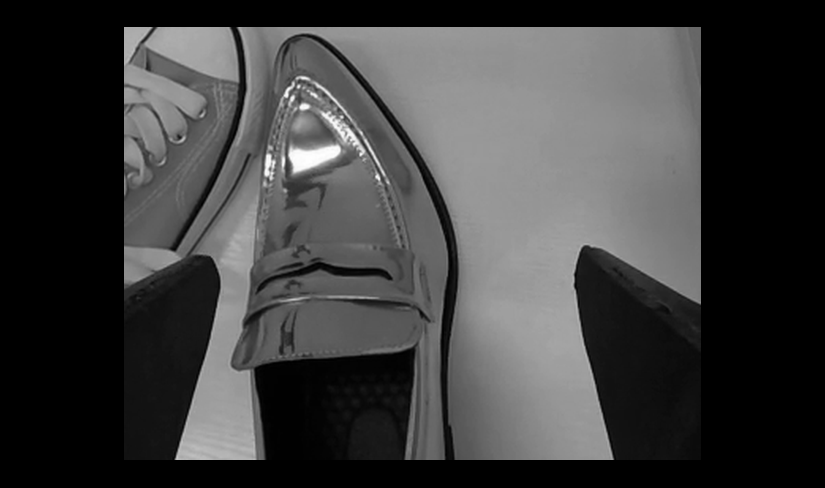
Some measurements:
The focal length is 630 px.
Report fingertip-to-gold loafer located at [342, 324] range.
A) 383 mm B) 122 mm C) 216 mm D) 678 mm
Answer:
B
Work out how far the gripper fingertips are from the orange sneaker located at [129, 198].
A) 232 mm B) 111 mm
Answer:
A
